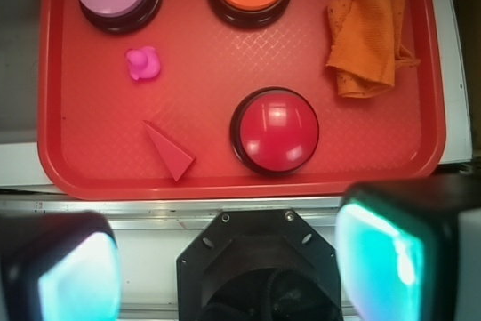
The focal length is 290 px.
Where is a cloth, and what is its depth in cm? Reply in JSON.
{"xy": [366, 36], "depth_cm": 27.4}
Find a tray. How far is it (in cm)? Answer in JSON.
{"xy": [77, 164], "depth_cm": 29.1}
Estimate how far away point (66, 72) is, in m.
0.295
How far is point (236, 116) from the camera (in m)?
0.284
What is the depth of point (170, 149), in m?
0.273
